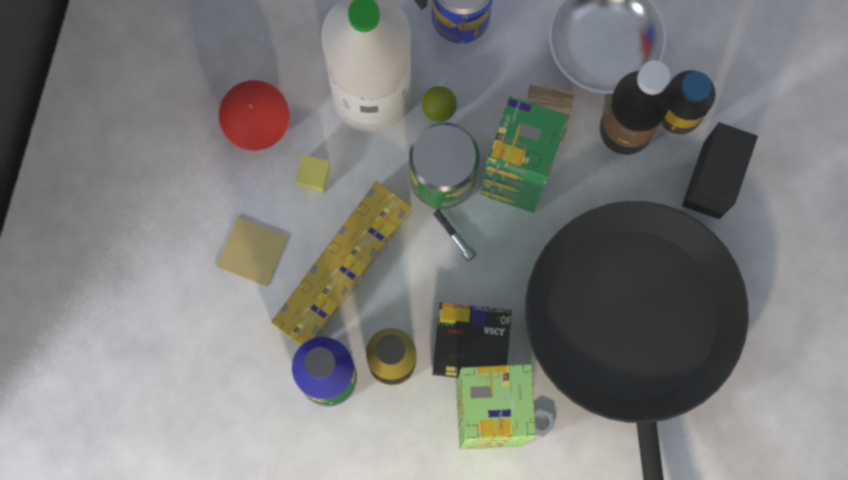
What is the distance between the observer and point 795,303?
74.50 inches

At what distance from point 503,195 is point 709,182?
0.726 ft

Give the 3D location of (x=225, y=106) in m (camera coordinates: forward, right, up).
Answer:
(1.863, -0.214, 0.144)

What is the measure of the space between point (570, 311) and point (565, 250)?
6.7 centimetres

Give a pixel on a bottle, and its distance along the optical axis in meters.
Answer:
(368,62), 1.673 meters

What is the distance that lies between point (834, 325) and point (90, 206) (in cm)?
82.8

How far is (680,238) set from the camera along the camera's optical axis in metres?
1.888

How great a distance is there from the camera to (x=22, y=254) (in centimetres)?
189.6

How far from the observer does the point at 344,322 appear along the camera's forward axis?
1.886 metres

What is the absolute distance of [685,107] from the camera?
1832 millimetres

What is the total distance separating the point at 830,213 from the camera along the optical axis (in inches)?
75.16

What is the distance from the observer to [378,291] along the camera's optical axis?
1.892 metres

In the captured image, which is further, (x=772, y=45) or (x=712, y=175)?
(x=772, y=45)

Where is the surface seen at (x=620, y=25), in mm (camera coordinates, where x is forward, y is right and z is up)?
(1939, 221, 241)

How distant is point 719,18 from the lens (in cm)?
194.5

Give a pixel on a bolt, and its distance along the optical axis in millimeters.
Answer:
(455, 237), 1890 millimeters

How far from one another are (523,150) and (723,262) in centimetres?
29.2
